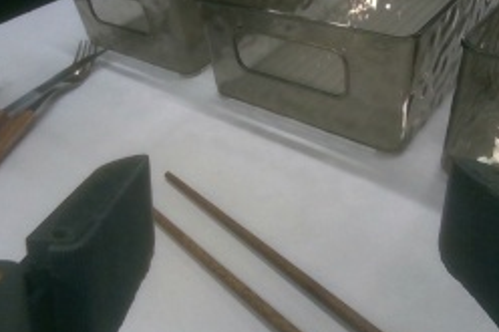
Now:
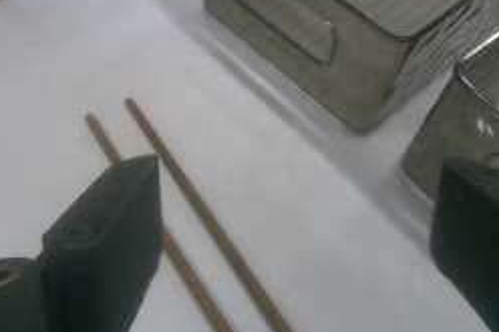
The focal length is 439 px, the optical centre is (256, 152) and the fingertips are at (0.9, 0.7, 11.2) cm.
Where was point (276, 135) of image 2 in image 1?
[314, 172]
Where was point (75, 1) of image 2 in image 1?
[103, 113]
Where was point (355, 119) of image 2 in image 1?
[385, 141]
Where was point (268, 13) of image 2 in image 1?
[280, 70]
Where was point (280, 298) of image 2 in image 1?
[366, 309]
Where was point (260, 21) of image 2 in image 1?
[274, 81]
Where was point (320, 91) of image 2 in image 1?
[345, 127]
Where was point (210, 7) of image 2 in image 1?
[225, 89]
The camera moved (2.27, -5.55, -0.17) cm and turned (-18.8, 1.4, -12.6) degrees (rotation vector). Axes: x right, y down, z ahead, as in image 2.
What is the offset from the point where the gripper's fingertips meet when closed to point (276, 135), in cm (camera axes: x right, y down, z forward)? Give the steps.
Same point in image 1: (314, 172)
Lens distortion: small
Without the rotation = (314, 172) rotated by (18.8, -1.4, 12.6) degrees = (315, 38)
Shift in y = 38 − 135 = -97 px
Pixels from centre = 38 − 152 = -114 px
Depth = (focal length × move down − pixels from centre × move ahead) ÷ shift = (439 × (-5.55) − (-114) × (-0.17)) ÷ (-97) = (-2436.45 − 19.38) ÷ (-97) = -2455.83 ÷ (-97) = 25.3 cm
Right of the camera = (x − centre x) × depth ÷ focal length = (276 − 256) × 25.3 ÷ 439 = 1.2 cm
Down from the camera = (y − centre y) × depth ÷ focal length = (135 − 152) × 25.3 ÷ 439 = -1.0 cm
From the fingertips = (right, down, depth) − fingertips = (1.2, -1.0, 25.3) − (0.9, 0.7, 11.2) = (0.3, -1.7, 14.1) cm
Would closing now pinch that exact spot? no
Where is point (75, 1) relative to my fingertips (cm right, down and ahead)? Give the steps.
Same point in image 1: (103, 113)
Lens distortion: small
Without the rotation = (103, 113) rotated by (18.8, -1.4, 12.6) degrees = (105, -82)
Shift in y = -82 − 1 = -83 px
Pixels from centre = -82 − 152 = -234 px
Depth = (focal length × move down − pixels from centre × move ahead) ÷ shift = (439 × (-5.55) − (-234) × (-0.17)) ÷ (-83) = (-2436.45 − 39.78) ÷ (-83) = -2476.23 ÷ (-83) = 29.8 cm
Right of the camera ≈ -12.5 cm
Down from the camera ≈ -10.4 cm
From the fingertips = (right, down, depth) − fingertips = (-12.5, -10.4, 29.8) − (0.9, 0.7, 11.2) = (-13.4, -11.1, 18.6) cm
Would closing now pinch that exact spot? no
